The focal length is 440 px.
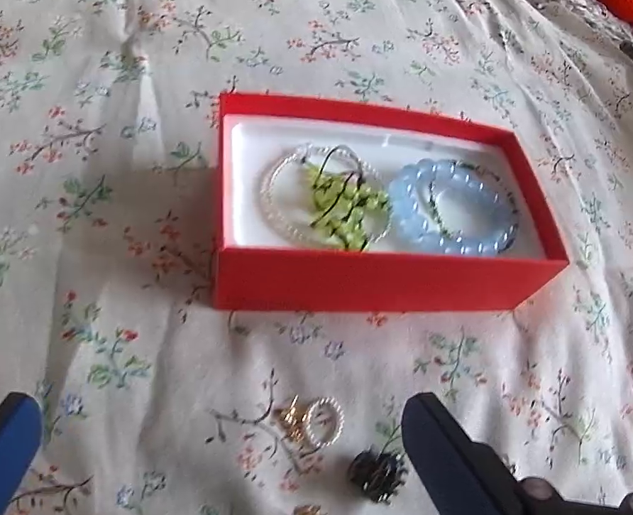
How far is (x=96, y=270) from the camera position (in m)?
0.19

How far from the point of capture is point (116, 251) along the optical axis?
0.653ft

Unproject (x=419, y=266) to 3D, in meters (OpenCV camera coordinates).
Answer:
(0.045, 0.004, 0.185)

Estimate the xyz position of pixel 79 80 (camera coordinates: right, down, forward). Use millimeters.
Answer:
(-157, -126, 251)

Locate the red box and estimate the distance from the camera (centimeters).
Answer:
(367,285), 19.6 centimeters

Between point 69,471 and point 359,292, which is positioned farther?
point 359,292

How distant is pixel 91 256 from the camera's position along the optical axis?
0.635 feet

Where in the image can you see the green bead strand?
(343,208)

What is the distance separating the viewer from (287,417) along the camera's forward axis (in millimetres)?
186

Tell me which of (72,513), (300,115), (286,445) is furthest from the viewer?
(300,115)

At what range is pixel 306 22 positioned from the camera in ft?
1.05

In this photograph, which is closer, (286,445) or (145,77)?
(286,445)

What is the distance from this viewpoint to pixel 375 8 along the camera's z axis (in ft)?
1.15

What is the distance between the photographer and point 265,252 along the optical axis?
0.16m

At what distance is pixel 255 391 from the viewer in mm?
186

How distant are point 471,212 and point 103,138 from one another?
0.705 ft

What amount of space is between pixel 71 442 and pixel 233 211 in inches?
4.87

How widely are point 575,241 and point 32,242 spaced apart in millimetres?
355

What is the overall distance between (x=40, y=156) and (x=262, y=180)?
13.7 cm
